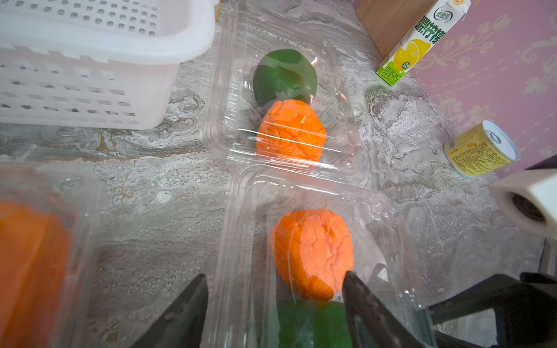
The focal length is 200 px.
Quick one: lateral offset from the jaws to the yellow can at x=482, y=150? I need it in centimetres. right: 33.4 centimeters
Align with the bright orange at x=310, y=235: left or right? right
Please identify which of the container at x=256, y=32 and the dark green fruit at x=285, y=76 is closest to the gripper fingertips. the dark green fruit
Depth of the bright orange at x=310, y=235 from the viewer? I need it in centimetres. approx. 13.9 centimeters
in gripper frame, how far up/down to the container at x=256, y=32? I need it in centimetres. up: 13.3 centimeters
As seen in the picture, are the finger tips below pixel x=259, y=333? no
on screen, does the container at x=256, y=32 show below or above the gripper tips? above
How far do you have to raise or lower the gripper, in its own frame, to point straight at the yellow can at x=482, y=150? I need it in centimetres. down: 2.6 centimeters
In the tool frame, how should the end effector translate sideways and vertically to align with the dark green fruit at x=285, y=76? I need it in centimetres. right: 0.9 centimeters / up: 7.8 centimeters
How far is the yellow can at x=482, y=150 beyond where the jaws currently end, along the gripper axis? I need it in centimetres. approx. 23.3 centimeters
